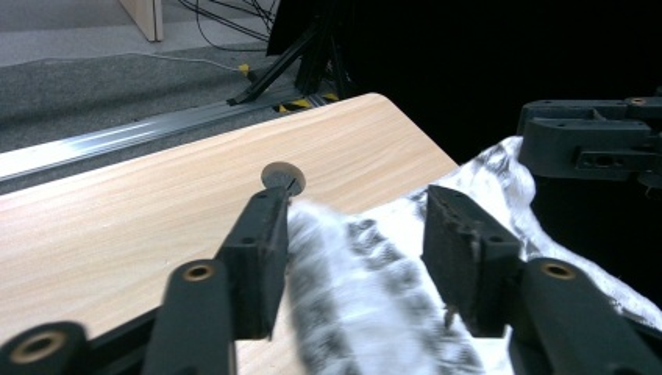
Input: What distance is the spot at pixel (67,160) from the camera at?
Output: 990 mm.
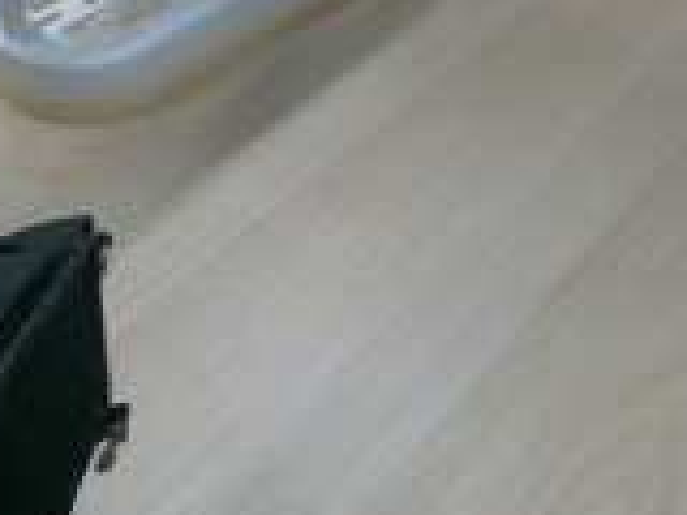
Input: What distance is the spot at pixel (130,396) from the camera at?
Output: 242 mm.
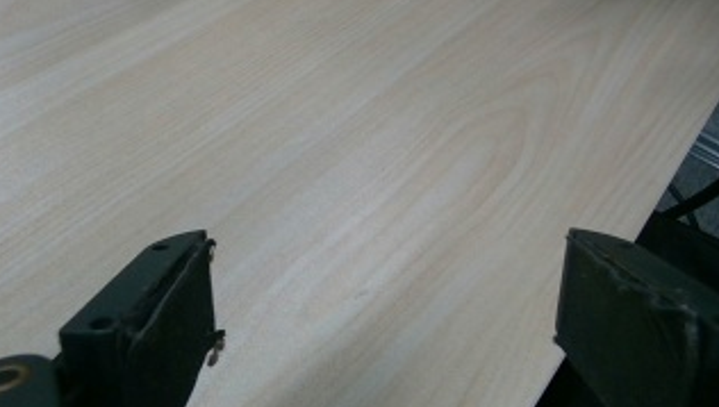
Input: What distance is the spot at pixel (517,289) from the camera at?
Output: 158 mm.
